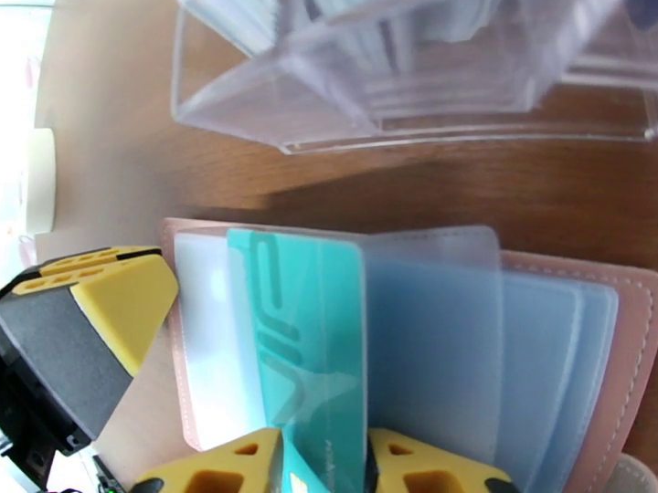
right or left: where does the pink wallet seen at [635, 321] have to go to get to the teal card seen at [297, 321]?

Left

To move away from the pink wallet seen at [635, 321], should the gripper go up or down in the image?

Down

